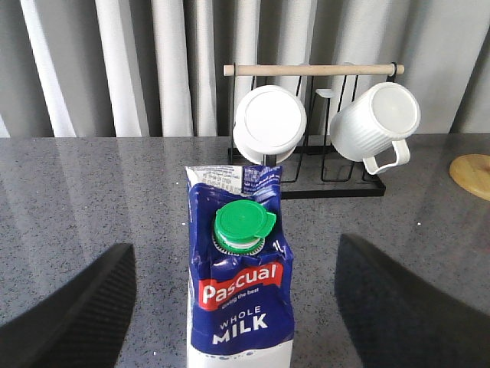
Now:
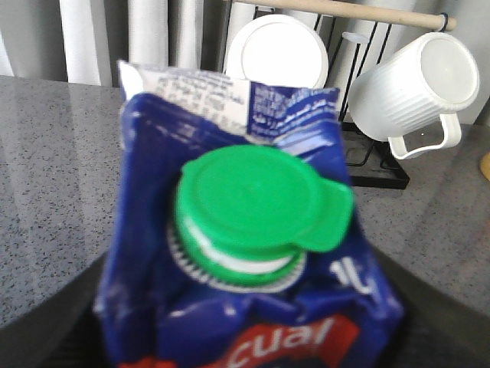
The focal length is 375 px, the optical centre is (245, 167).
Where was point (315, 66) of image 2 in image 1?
[296, 120]
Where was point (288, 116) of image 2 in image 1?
[260, 181]
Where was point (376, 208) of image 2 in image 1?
[359, 213]
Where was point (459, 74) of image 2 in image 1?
[405, 110]
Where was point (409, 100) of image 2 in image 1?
[369, 133]
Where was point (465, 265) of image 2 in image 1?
[426, 250]
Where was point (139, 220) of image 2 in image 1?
[205, 234]
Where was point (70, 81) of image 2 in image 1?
[118, 136]
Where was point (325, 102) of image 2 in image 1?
[274, 175]
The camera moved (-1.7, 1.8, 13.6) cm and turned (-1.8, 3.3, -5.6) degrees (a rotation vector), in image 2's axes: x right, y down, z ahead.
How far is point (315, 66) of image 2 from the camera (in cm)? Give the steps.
Match in image 1: (296, 120)
Lens distortion: small
Corrected for the turn = (296, 120) rotated by (1.8, -3.3, 5.6) degrees = (279, 112)
Parallax in y = 112 - 66 = 46 px
Pixels from centre = 112 - 167 = -55 px
Depth = (focal length * move down - pixels from centre * move ahead) / parallax = (375 * 1.8 - (-55) * 13.6) / 46 = (675 - (-748)) / 46 = 1423 / 46 = 30.9 cm
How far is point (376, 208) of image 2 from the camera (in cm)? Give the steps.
Match in image 1: (359, 213)
Lens distortion: small
Corrected for the turn = (359, 213) rotated by (1.8, -3.3, 5.6) degrees = (331, 210)
Parallax in x = 331 - 376 = -45 px
Pixels from centre = 331 - 245 = 86 px
Depth = (focal length * move right - pixels from centre * move ahead) / parallax = (375 * (-1.7) - 86 * 13.6) / (-45) = (-637.5 - 1169.6) / (-45) = -1807.1 / (-45) = 40.2 cm
